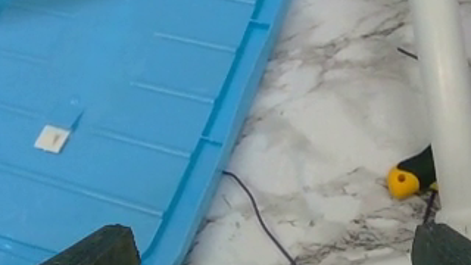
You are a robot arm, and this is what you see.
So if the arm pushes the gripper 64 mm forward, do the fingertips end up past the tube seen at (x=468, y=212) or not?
No
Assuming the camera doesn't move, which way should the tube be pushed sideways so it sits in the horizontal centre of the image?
Left
